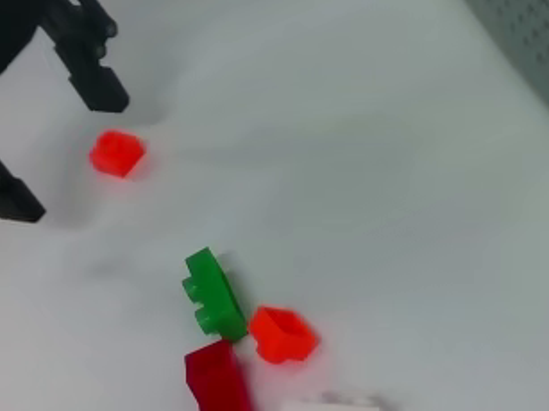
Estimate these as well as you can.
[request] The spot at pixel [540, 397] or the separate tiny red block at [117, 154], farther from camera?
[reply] The separate tiny red block at [117, 154].
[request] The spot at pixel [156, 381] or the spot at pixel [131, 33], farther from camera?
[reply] The spot at pixel [131, 33].
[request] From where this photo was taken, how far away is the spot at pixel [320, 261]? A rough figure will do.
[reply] Approximately 37 cm.
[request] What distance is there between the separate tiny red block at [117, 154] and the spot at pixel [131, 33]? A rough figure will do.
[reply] Approximately 9 cm.
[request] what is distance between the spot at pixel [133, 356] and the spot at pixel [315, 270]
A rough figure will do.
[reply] Approximately 7 cm.
